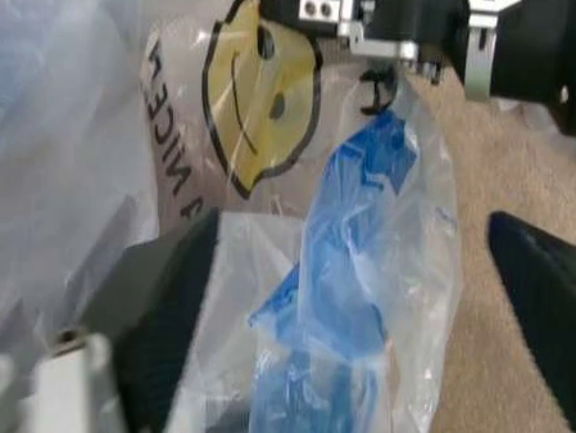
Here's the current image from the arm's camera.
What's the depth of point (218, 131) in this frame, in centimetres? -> Estimated at 27 cm.
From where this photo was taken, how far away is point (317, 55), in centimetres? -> It's about 26 cm away.
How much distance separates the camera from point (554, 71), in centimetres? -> Looks like 19 cm.
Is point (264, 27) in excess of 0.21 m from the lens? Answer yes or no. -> Yes.
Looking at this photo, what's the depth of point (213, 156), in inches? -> The depth is 11 in.
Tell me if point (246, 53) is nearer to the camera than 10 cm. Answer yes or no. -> No.
